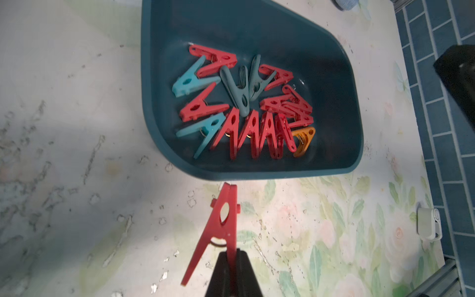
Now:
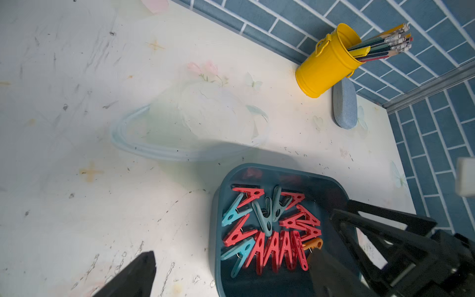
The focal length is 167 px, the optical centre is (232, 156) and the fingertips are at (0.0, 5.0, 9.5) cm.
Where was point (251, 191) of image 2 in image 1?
[217, 54]
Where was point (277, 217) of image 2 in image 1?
[257, 94]
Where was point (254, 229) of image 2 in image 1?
[224, 104]
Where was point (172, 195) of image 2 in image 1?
[91, 45]
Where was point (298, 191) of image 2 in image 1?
[284, 69]
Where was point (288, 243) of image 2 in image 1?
[271, 126]
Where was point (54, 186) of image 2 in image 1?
out of view
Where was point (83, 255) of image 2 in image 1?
out of view
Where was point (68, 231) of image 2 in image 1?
out of view
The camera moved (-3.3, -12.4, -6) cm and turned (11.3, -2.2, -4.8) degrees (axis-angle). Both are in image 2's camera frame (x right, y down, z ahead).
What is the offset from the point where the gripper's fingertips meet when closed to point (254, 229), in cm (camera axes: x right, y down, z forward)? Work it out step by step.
Same point in image 1: (224, 104)
Lens distortion: small, but non-square pixels can throw off triangulation
Estimated depth ≈ 26.9 cm
Right of the camera ≈ 3.6 cm
Down from the camera ≈ 10.9 cm
Offset = (right, down, depth) - fingertips = (3.6, 10.9, 26.9) - (0.0, 5.0, 9.5) = (3.6, 5.9, 17.4) cm
If I closed now, would that point be between the fingertips? no
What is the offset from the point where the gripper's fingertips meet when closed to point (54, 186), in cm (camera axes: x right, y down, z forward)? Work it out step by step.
Same point in image 1: out of view, so can't triangulate
Estimated depth ≈ 18.5 cm
Right of the camera ≈ -19.9 cm
Down from the camera ≈ 3.1 cm
Offset = (right, down, depth) - fingertips = (-19.9, 3.1, 18.5) - (0.0, 5.0, 9.5) = (-19.9, -1.9, 9.0) cm
If I closed now, would that point be between the fingertips? no
